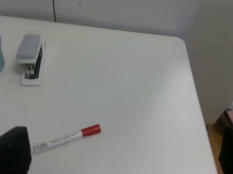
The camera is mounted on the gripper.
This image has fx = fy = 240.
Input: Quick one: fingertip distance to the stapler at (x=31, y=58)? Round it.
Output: About 44 cm
